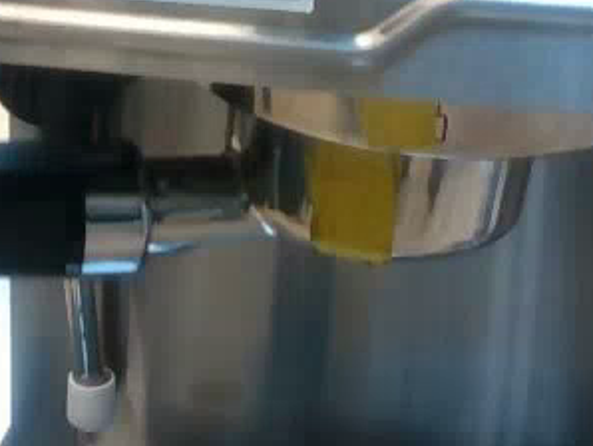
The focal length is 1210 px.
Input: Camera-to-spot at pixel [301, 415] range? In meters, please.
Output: Relative to the camera, the spot at pixel [301, 415] sits at a depth of 0.335 m.
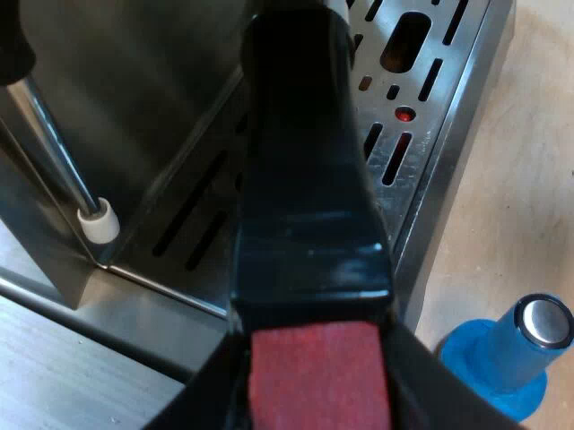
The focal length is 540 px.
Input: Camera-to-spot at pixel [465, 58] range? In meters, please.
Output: Relative to the camera, the spot at pixel [465, 58] sits at a depth of 0.317 m.
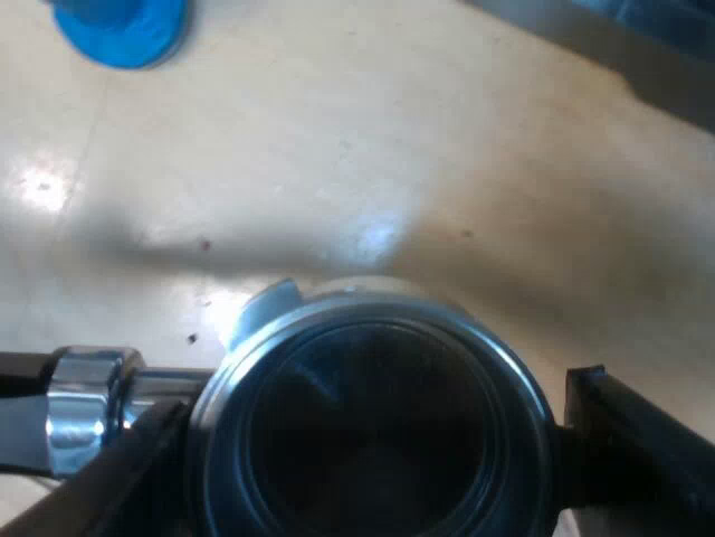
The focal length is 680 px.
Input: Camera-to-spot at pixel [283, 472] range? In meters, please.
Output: Relative to the camera, the spot at pixel [283, 472] sits at a depth of 0.116 m.
